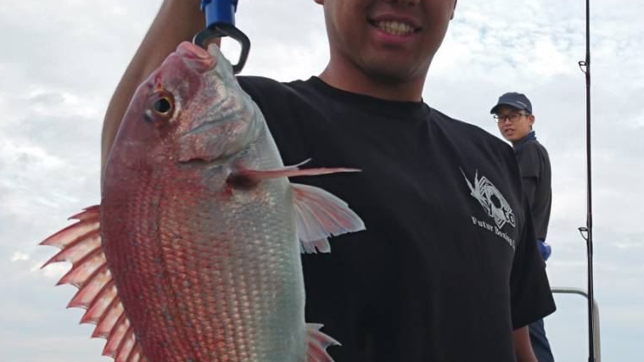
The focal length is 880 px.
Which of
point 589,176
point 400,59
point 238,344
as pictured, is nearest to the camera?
point 238,344

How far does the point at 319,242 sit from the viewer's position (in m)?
1.31

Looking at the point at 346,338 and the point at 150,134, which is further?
the point at 346,338

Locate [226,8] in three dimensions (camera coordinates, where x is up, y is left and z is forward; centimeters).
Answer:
(24, 13, 127)

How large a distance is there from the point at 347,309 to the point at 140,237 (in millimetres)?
404

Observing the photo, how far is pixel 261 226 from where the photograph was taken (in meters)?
1.22

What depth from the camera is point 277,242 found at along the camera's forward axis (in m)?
1.21

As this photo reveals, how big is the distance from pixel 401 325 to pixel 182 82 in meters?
0.53

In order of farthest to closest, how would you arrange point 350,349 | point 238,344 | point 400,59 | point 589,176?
point 589,176 > point 400,59 > point 350,349 > point 238,344

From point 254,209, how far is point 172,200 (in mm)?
107

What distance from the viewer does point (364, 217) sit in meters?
1.49

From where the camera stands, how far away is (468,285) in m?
1.54

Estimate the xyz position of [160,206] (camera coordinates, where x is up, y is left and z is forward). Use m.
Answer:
(-0.03, 0.21, 1.21)

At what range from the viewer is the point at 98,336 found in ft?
4.19

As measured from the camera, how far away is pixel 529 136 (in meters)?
5.44

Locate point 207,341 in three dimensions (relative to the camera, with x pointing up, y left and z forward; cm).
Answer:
(-21, 15, 118)

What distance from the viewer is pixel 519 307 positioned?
185cm

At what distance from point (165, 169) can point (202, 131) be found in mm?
71

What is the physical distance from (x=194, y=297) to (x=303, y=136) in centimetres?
49

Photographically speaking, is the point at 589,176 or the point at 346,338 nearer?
the point at 346,338

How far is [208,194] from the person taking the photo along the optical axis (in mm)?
1219

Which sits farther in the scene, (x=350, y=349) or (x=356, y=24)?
(x=356, y=24)

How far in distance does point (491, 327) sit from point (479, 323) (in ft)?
0.13
